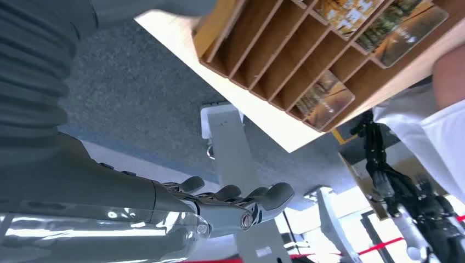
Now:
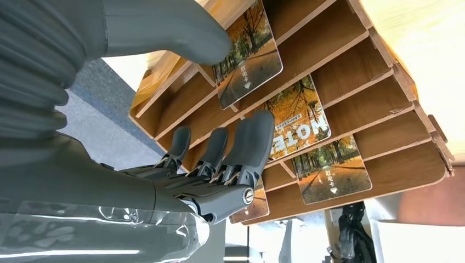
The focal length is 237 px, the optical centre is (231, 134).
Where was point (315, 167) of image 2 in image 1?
[384, 34]
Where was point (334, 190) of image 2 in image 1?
[412, 39]
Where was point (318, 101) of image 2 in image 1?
out of view
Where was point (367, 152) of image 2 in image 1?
out of view
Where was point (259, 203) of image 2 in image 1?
[339, 95]
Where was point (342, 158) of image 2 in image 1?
[409, 10]
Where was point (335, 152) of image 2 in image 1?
[400, 11]
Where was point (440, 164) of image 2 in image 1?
out of view
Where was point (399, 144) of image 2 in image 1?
out of view
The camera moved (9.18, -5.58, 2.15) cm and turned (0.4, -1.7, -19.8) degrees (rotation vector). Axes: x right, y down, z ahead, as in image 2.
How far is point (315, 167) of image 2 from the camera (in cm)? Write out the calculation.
In image 1: (384, 34)
Lens distortion: small
Corrected for the turn = (384, 34) rotated by (-0.4, 1.7, 19.8) degrees = (419, 94)
Disparity in x = 419 − 315 = 104 px
Pixels from centre = 419 − 231 = 188 px
Depth = (focal length × move right − pixels from centre × move ahead) / disparity = (237 × 9.18 − 188 × 2.15) / 104 = (2175.66 − 404.2) / 104 = 1771.46 / 104 = 17.0 cm
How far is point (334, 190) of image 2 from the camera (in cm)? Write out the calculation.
In image 1: (412, 39)
Lens distortion: small
Corrected for the turn = (412, 39) rotated by (-0.4, 1.7, 19.8) degrees = (445, 108)
Disparity in x = 445 − 334 = 111 px
Pixels from centre = 445 − 231 = 214 px
Depth = (focal length × move right − pixels from centre × move ahead) / disparity = (237 × 9.18 − 214 × 2.15) / 111 = (2175.66 − 460.1) / 111 = 1715.56 / 111 = 15.5 cm
